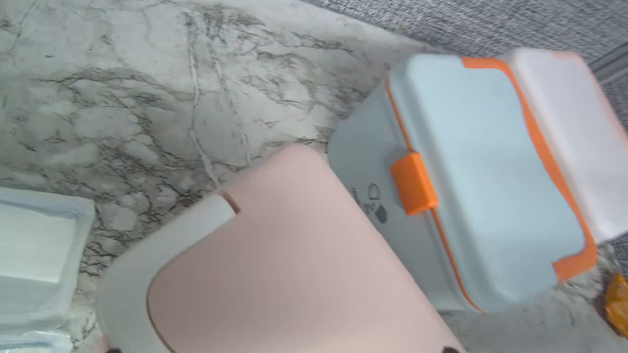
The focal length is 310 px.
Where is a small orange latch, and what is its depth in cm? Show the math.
Position in the image: (409, 171)
Edges: (402, 157), (423, 211)
Apparent size = √((423 − 402)² + (211 − 157)²) = 58 px
Real size ≈ 4.6 cm
Depth = focal length × real size / apparent size = 310 × 4.6 / 58 = 24.6 cm
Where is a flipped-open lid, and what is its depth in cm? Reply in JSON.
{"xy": [598, 159], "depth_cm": 32.8}
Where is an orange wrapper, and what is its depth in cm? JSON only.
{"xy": [623, 299], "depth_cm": 49.8}
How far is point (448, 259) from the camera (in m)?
0.249
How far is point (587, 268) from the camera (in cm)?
26.8
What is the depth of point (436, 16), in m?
0.550
